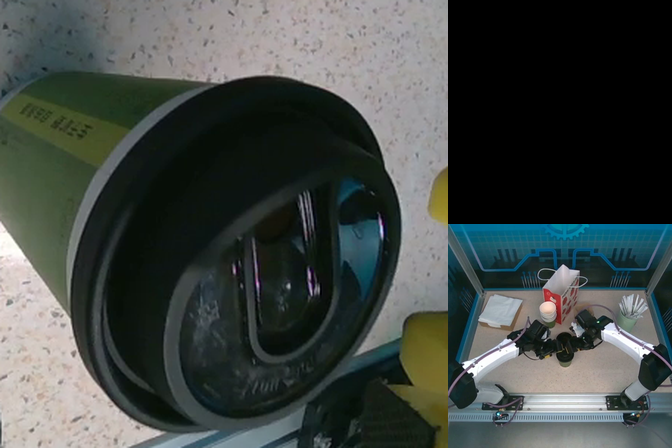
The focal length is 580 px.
Q: For the lid @ (239, 276) and the spot at pixel (251, 443), which is farther from the camera?
(1) the spot at pixel (251, 443) (2) the lid @ (239, 276)
A: 1
Q: For the spot at pixel (298, 183) and the spot at pixel (239, 396), which is farther from the camera?
(1) the spot at pixel (239, 396) (2) the spot at pixel (298, 183)
A: 1
Q: For the spot at pixel (89, 261) and the spot at pixel (117, 103), which is farther from the camera?
(1) the spot at pixel (89, 261) (2) the spot at pixel (117, 103)
A: 2
